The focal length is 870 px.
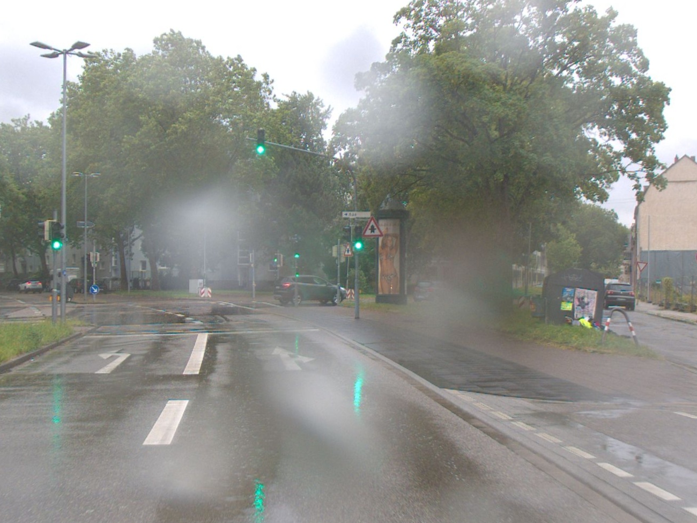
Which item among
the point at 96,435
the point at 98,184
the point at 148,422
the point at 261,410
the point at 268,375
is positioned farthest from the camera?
the point at 98,184

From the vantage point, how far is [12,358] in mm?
15652

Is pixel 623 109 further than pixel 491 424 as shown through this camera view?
Yes

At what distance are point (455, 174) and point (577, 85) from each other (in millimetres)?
5106

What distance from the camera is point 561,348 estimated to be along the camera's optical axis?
18.0 meters

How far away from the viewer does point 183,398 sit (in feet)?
36.0

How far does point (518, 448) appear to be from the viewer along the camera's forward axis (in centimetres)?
787

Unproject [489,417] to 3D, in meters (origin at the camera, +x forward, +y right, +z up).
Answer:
(9.53, 1.54, -1.63)

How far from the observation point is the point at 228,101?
67745 mm

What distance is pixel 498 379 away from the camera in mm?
13213

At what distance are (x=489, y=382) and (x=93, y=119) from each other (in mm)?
62954

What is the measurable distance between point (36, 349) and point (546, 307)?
47.4 ft

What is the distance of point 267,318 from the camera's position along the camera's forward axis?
3265cm

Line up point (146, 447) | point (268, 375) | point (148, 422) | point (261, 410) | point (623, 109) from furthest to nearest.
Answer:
point (623, 109), point (268, 375), point (261, 410), point (148, 422), point (146, 447)

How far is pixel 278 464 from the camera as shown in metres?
7.14

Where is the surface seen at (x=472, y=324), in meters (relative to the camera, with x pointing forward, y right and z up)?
(25.73, 3.65, -1.78)

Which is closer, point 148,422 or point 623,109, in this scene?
point 148,422

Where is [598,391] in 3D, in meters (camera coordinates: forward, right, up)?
(11.89, 3.40, -1.69)

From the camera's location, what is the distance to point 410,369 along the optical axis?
1429cm

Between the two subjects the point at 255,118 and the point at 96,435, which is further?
the point at 255,118

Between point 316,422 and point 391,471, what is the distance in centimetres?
247

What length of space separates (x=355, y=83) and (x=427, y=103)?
471 centimetres

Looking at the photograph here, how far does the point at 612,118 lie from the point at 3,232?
5337 cm
